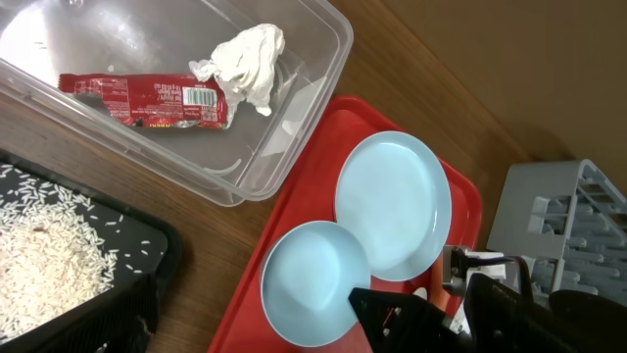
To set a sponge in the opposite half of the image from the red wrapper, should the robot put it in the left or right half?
right

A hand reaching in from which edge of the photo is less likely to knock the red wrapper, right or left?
right

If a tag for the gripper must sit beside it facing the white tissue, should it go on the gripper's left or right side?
left

